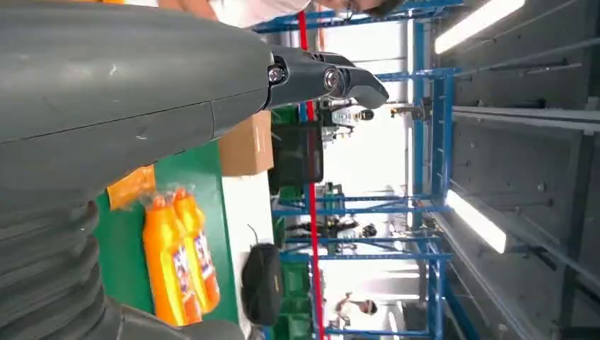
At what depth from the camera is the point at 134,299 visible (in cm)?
50.1
